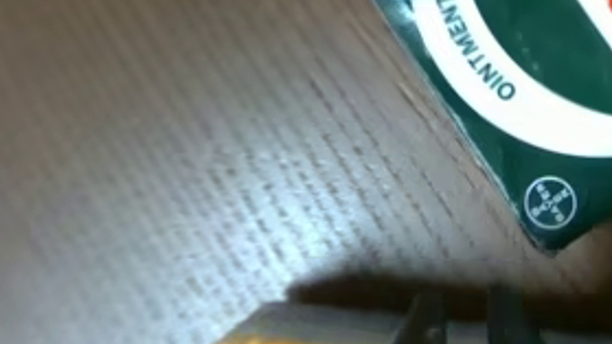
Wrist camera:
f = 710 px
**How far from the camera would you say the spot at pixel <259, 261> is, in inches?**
6.0 inches.

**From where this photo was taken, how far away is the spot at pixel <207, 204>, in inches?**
Close to 6.2 inches.

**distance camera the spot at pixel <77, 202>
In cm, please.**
17.1 centimetres or so.

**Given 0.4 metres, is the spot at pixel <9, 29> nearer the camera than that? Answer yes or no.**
Yes

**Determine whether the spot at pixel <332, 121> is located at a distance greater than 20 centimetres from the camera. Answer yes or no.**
No

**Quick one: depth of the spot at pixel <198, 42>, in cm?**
Close to 15.2 centimetres.

